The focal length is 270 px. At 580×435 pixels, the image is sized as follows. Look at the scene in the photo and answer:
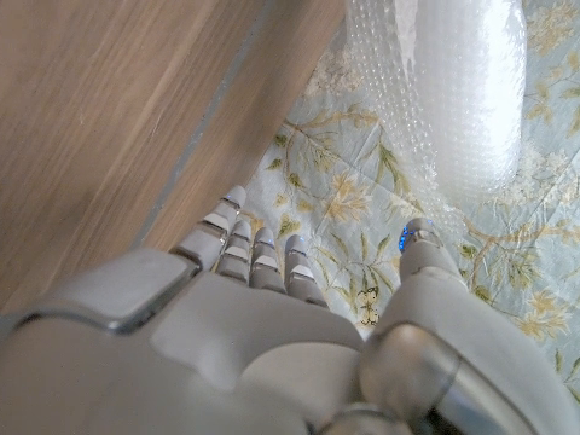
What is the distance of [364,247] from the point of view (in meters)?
0.56

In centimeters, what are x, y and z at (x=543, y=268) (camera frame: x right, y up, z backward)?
(47.7, -9.0, -48.8)

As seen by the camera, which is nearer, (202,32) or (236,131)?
(202,32)

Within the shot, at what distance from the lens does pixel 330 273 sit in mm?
578

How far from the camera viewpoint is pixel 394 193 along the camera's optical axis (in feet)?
1.76

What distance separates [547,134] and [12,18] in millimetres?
681

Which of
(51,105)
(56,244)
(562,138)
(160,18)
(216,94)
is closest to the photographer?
(51,105)

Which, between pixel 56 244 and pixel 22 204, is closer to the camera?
pixel 22 204

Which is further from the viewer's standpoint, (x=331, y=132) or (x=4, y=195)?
(x=331, y=132)

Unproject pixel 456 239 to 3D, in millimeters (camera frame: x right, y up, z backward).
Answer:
(327, -41, -517)

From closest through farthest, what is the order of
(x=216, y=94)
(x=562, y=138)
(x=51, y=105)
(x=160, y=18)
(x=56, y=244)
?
(x=51, y=105)
(x=160, y=18)
(x=56, y=244)
(x=216, y=94)
(x=562, y=138)

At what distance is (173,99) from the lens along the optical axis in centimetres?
26.8

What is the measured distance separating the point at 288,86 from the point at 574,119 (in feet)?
1.65

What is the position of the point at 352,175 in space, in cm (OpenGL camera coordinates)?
(12.9, 7.8, -55.0)

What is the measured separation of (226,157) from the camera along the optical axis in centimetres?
43.0

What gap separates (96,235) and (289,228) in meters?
0.37

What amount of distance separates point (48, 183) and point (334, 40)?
1.795 feet

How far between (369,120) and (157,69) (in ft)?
1.35

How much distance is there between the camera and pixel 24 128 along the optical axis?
172mm

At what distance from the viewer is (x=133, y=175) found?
27.3cm

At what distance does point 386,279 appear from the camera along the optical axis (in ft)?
1.82

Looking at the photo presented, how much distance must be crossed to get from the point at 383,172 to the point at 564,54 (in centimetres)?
34.1

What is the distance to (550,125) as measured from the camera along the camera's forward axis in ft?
1.53
